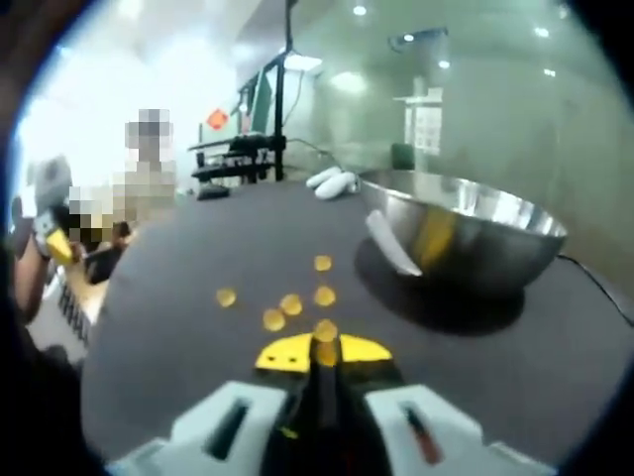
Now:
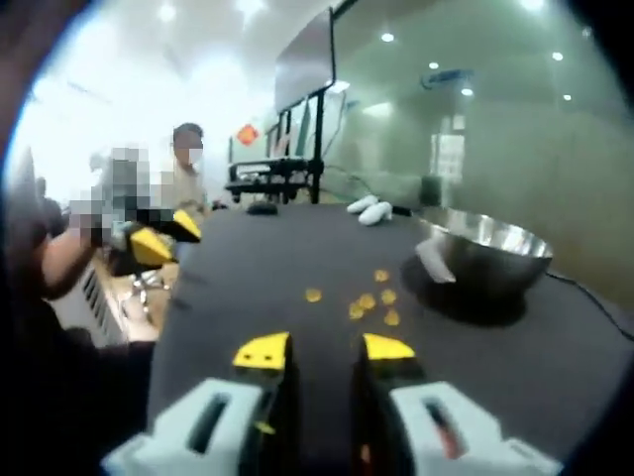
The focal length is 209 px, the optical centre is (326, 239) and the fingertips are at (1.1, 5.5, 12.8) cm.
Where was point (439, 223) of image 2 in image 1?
[397, 188]
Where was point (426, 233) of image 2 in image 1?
[378, 201]
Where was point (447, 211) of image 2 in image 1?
[414, 174]
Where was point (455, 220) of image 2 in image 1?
[424, 184]
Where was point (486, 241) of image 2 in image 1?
[469, 210]
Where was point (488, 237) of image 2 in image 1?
[472, 205]
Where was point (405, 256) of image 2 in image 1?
[365, 233]
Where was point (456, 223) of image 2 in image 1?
[426, 188]
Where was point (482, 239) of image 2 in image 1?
[464, 207]
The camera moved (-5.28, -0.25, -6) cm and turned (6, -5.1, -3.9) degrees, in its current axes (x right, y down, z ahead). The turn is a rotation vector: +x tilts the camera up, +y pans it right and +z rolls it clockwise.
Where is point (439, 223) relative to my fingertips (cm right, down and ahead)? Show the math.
Match in image 1: (397, 188)
Lens distortion: too large to triangulate
Depth by eye: about 27.0 cm
Right of the camera: about 16.3 cm
Down from the camera: about -2.4 cm
From the fingertips = (right, down, depth) - fingertips = (16.3, -2.4, 27.0) - (1.1, 5.5, 12.8) = (15.2, -7.9, 14.2) cm
Between the fingers? no
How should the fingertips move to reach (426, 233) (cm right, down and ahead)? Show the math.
Match in image 1: (378, 201)
Lens distortion: too large to triangulate
Depth by eye: about 19.0 cm
Right of the camera: about 9.9 cm
Down from the camera: about -0.6 cm
From the fingertips = (right, down, depth) - fingertips = (9.9, -0.6, 19.0) - (1.1, 5.5, 12.8) = (8.8, -6.1, 6.2) cm
Between the fingers? no
